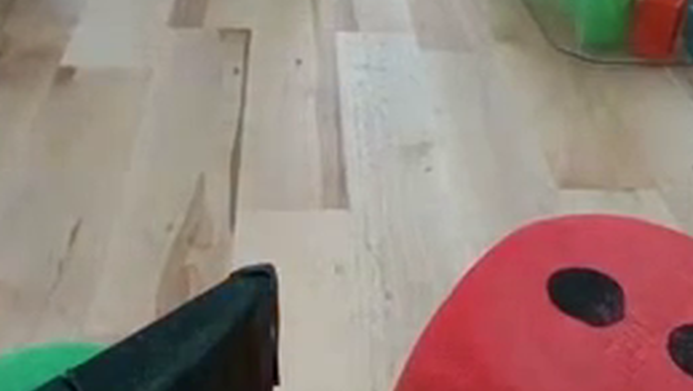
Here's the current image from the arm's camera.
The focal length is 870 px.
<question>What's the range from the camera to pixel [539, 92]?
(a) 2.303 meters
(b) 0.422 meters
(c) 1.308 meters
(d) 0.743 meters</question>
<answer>b</answer>
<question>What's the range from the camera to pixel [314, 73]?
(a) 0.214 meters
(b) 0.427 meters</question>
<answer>b</answer>
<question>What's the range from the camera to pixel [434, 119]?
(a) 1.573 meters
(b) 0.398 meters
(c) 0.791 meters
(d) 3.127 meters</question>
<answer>b</answer>
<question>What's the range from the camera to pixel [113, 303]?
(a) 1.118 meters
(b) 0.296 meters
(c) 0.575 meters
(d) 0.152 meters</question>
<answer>b</answer>
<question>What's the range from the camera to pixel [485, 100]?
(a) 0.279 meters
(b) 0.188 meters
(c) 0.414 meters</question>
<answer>c</answer>
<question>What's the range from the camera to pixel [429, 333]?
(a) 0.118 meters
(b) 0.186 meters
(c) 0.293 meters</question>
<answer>b</answer>
